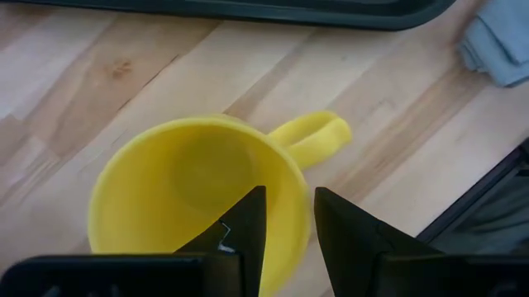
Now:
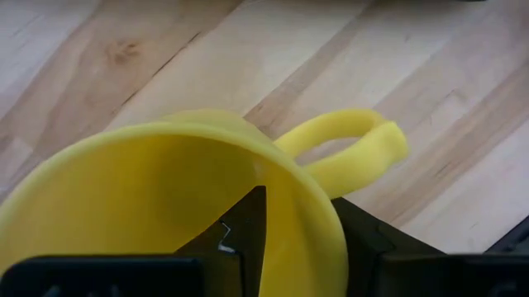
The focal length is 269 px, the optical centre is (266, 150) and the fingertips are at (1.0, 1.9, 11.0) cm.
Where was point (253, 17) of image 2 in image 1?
[221, 43]
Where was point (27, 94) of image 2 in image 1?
[43, 102]
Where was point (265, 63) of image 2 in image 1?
[232, 77]
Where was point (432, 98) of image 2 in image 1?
[368, 104]
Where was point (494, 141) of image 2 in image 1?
[422, 139]
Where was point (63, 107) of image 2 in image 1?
[71, 111]
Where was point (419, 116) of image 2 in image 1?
[358, 119]
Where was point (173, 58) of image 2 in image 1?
[158, 73]
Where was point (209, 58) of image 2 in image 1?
[187, 73]
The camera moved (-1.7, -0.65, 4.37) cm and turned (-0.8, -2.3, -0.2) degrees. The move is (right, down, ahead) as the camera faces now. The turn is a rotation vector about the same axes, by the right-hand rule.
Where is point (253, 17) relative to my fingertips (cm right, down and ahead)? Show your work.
Same point in image 1: (221, 43)
Lens distortion: small
Without the rotation = (221, 43) rotated by (0.8, 2.3, 0.2) degrees = (232, 39)
Disparity in y = 39 - 17 = 22 px
Pixels from centre = 39 - 150 = -111 px
Depth = (focal length * move down - pixels from centre * move ahead) / disparity = (269 * (-0.65) - (-111) * 4.37) / 22 = (-174.85 - (-485.07)) / 22 = 310.22 / 22 = 14.1 cm
Right of the camera = (x - centre x) * depth / focal length = (253 - 266) * 14.1 / 269 = -0.7 cm
Down from the camera = (y - centre y) * depth / focal length = (17 - 150) * 14.1 / 269 = -7.0 cm
From the fingertips = (right, down, depth) - fingertips = (-0.7, -7.0, 14.1) - (1.0, 1.9, 11.0) = (-1.7, -8.9, 3.1) cm
Would closing now pinch that exact spot? no
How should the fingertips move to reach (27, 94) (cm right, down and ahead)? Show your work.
Same point in image 1: (43, 102)
Lens distortion: small
Without the rotation = (43, 102) rotated by (0.8, 2.3, 0.2) degrees = (60, 99)
Disparity in x = 60 - 27 = 33 px
Pixels from centre = 60 - 266 = -206 px
Depth = (focal length * move right - pixels from centre * move ahead) / disparity = (269 * (-1.7) - (-206) * 4.37) / 33 = (-457.3 - (-900.22)) / 33 = 442.92 / 33 = 13.4 cm
Right of the camera ~ -12.1 cm
Down from the camera ~ -2.9 cm
From the fingertips = (right, down, depth) - fingertips = (-12.1, -2.9, 13.4) - (1.0, 1.9, 11.0) = (-13.1, -4.8, 2.4) cm
Would closing now pinch that exact spot? no
